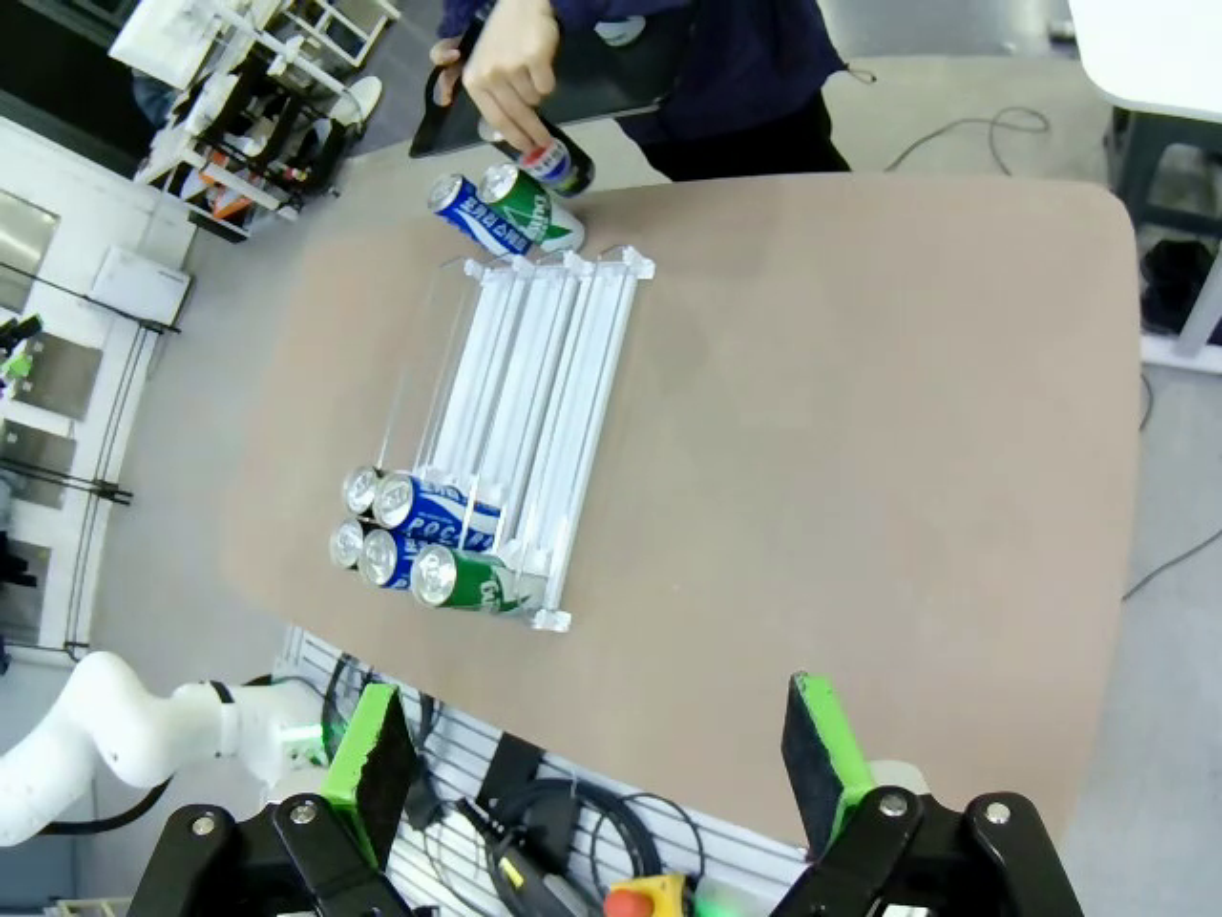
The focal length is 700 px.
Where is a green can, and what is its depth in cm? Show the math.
Pixel: (451, 577)
Edge pixels: (472, 608), (482, 555)
Apparent size = √((482 − 472)² + (608 − 555)²) = 54 px
True size ≈ 4.5 cm
Depth = focal length × true size ÷ apparent size = 700 × 4.5 ÷ 54 = 58.3 cm
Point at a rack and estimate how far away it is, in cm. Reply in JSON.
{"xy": [527, 367], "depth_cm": 73.6}
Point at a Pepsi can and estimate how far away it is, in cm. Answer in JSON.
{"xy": [417, 507], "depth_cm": 59.9}
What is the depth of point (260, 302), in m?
2.83
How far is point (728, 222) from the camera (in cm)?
65.1
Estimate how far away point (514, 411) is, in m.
0.73
